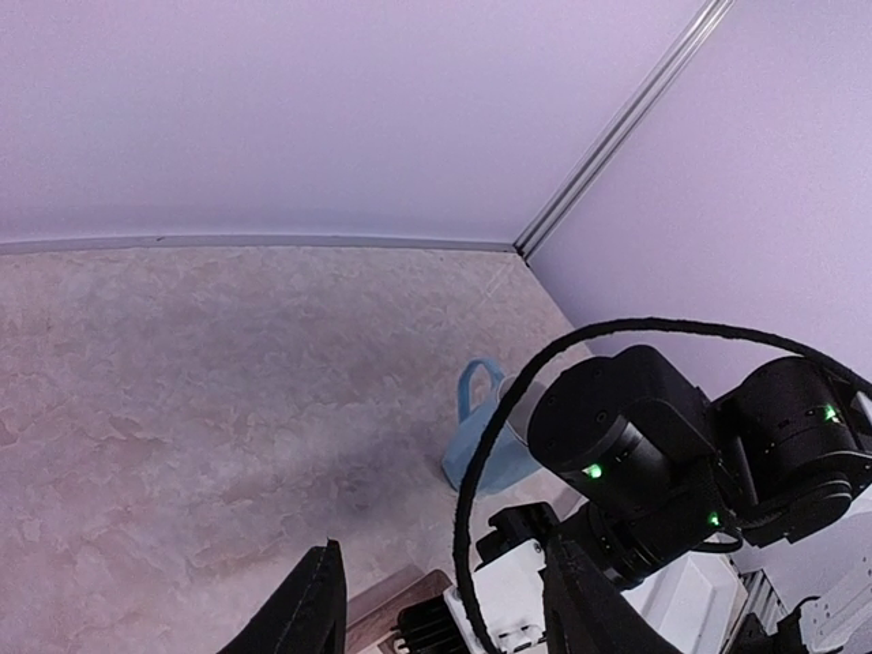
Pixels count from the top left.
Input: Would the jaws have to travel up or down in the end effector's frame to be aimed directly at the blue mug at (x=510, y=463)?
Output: down
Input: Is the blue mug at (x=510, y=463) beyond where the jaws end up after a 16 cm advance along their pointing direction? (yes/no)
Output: yes
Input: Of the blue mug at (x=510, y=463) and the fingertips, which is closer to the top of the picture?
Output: the blue mug at (x=510, y=463)
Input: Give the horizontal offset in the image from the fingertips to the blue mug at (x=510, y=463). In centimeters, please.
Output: right: 6 cm
